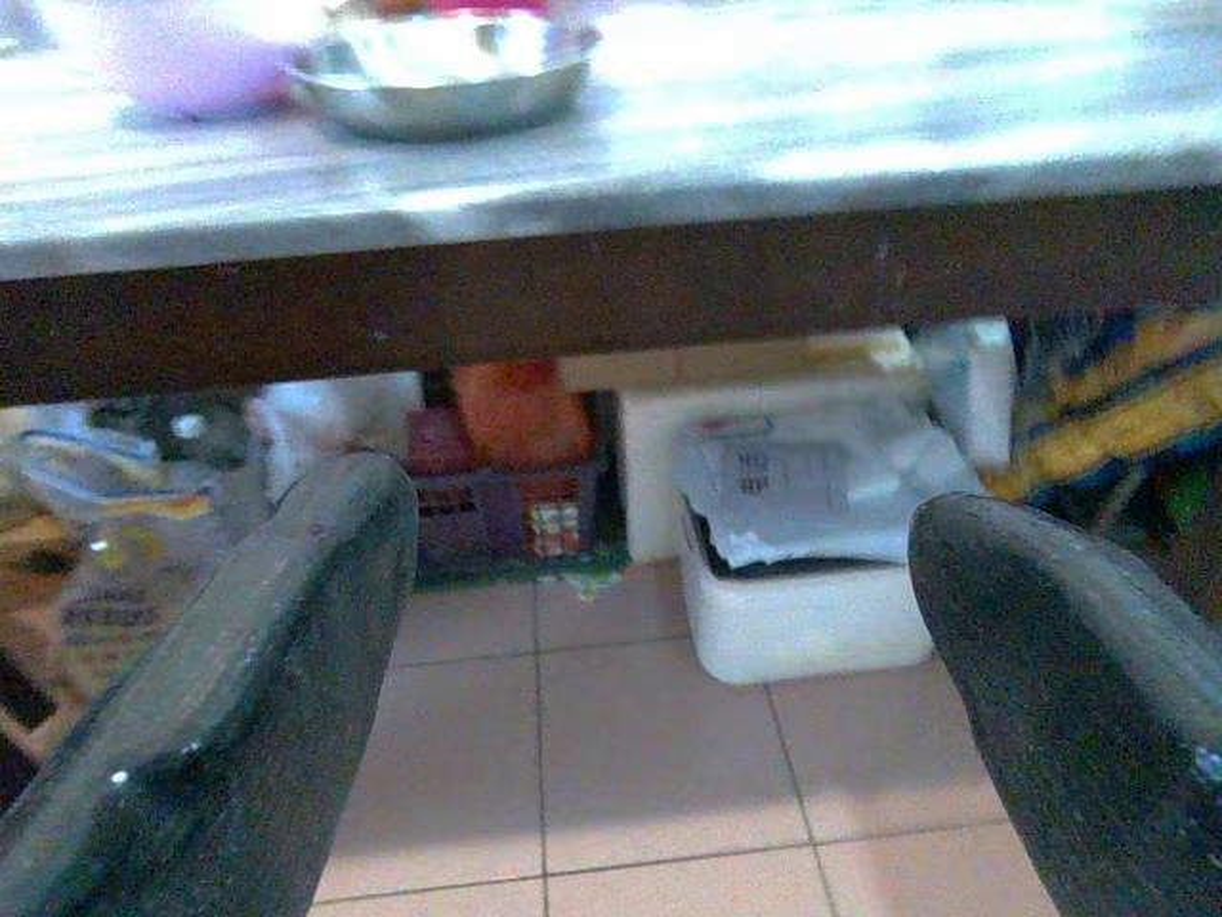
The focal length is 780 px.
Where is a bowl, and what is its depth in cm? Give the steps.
Location: (388, 94)
Endpoints: (293, 80), (587, 74)
Apparent size = √((587 - 293)² + (80 - 74)²) = 294 px
Real size ≈ 14.0 cm
Distance = focal length · real size / apparent size = 780 · 14.0 / 294 = 37.1 cm
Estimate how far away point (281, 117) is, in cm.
40.3
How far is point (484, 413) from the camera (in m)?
0.960
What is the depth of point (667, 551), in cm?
109.3
